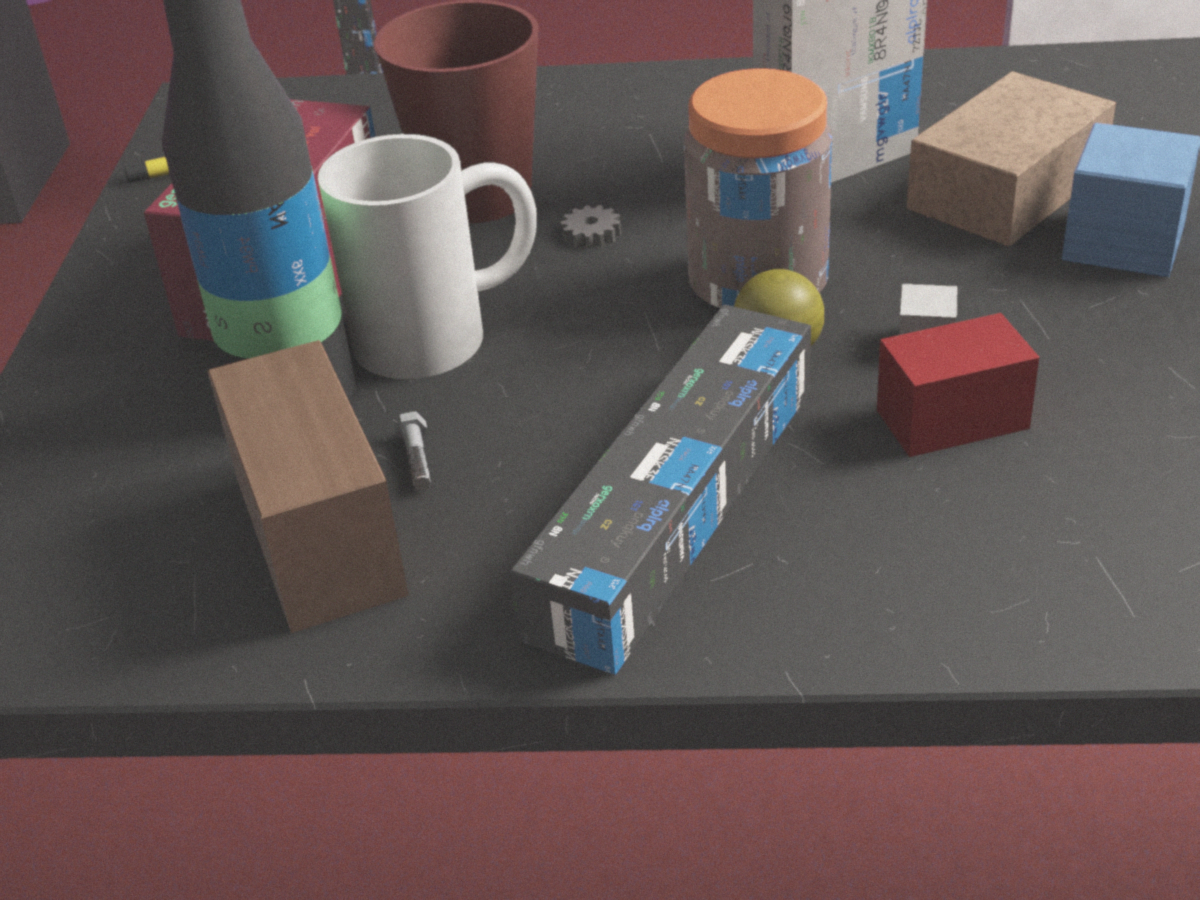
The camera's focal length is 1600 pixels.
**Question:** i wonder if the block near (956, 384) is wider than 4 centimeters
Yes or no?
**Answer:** Yes

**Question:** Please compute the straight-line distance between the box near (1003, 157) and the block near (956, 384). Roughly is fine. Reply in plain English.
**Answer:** Around 19 centimeters.

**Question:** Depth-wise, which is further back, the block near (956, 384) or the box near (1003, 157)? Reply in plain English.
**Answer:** The box, by depth.

